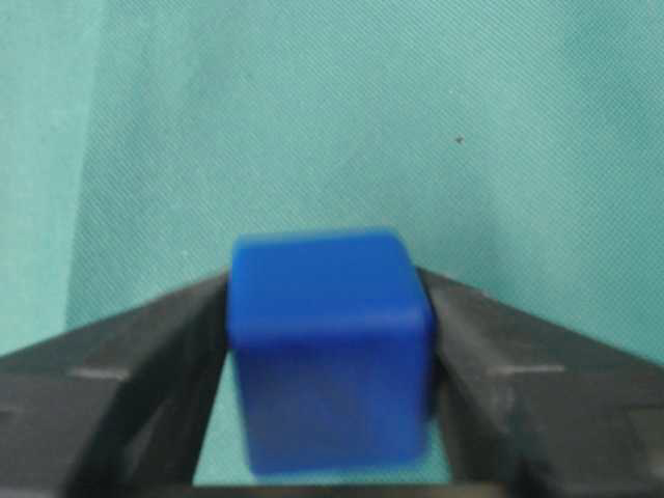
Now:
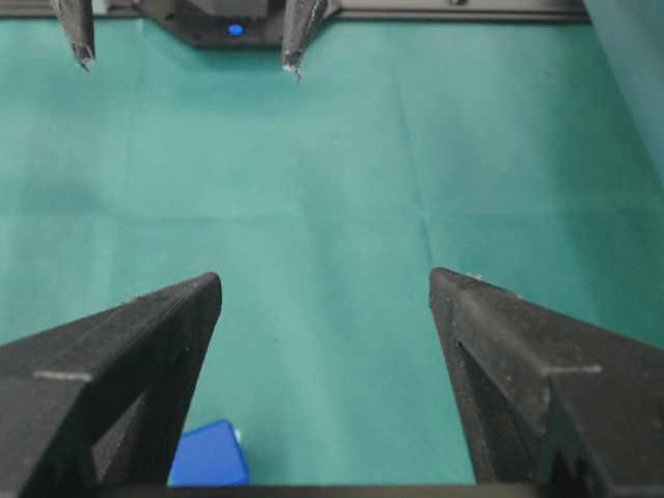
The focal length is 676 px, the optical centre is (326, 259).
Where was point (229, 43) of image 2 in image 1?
out of view
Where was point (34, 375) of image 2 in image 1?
on the gripper
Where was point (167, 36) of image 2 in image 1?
out of view
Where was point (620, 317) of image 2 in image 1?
out of view
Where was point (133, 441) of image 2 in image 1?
on the gripper
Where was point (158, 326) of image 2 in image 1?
on the gripper
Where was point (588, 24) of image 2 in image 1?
out of view
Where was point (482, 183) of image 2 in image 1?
out of view
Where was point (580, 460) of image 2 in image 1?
on the gripper
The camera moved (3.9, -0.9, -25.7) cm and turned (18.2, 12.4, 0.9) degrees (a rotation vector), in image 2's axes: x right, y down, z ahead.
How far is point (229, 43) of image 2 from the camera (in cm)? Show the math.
Match in image 1: out of view, so can't triangulate
Estimated depth ≈ 59.5 cm
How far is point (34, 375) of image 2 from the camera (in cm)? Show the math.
Match in image 1: it moves with the camera, so can't triangulate
Estimated depth ≈ 8.8 cm
